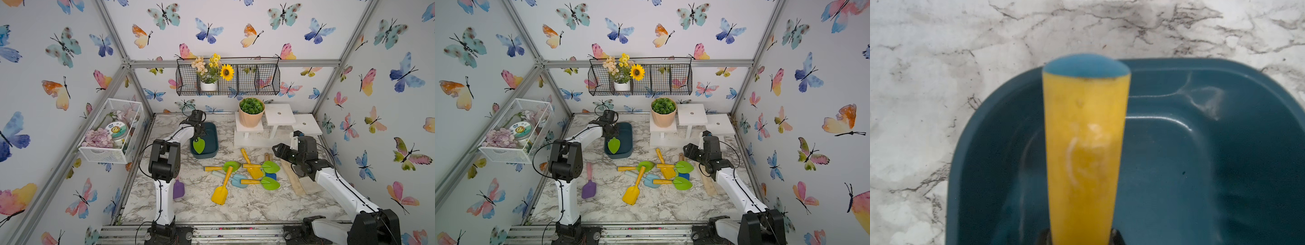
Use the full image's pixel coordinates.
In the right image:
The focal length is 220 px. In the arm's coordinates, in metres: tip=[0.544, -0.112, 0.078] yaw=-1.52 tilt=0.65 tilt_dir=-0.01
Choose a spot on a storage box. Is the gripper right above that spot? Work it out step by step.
Storage box: pixel (1267, 187)
Spot straight below the gripper: (1076, 240)
Error right in the image: about 0.103 m
Error up in the image: about 0.018 m
Image right, in the arm's axes = (cos(yaw), sin(yaw)) = (cos(-1.52), sin(-1.52)) = (0.051, -0.999)
Image up, in the arm's axes = (-sin(yaw), cos(yaw)) = (0.999, 0.051)
Move = error right * image right + error up * image up = 0.103 * (0.051, -0.999) + 0.018 * (0.999, 0.051) = (0.023, -0.102) m
Goal = tip + move = (0.544, -0.112) + (0.023, -0.102) = (0.567, -0.214) m
Distance to move = sqrt(0.023^2 + (-0.102)^2) = 0.105 m
Lined up (within 0.02 m)? 0.105 >= 0.02, so no
